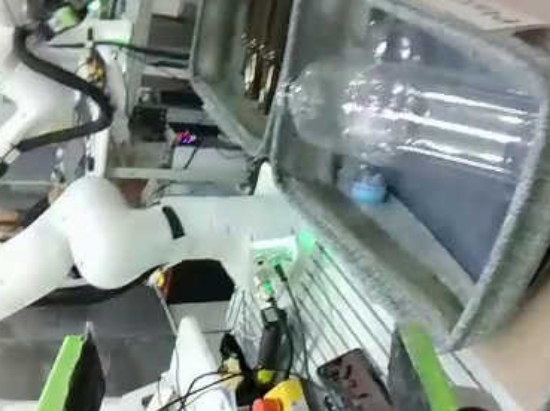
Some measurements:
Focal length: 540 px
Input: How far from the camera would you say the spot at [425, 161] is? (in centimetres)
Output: 49 centimetres from the camera.
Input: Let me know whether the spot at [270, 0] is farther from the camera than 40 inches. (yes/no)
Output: No.
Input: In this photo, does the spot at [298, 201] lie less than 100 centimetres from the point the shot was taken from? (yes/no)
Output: Yes.
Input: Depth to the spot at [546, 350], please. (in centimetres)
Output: 37 centimetres or so.
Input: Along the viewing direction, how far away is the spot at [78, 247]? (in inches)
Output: 33 inches or so.
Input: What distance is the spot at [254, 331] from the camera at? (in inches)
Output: Roughly 43 inches from the viewpoint.
